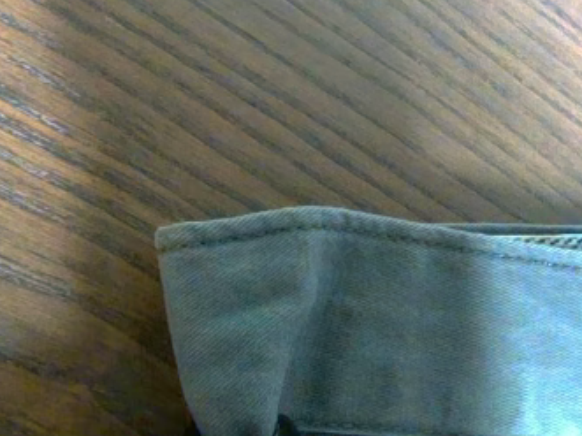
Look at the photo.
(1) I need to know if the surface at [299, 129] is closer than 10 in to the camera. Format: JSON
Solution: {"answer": true}
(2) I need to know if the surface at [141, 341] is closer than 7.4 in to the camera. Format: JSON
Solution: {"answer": true}
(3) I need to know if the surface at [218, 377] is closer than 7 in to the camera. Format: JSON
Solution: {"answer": true}
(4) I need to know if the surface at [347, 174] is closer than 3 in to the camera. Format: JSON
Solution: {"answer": false}
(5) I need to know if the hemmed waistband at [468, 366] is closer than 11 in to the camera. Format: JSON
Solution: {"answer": true}
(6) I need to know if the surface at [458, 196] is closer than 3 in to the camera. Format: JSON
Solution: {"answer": false}
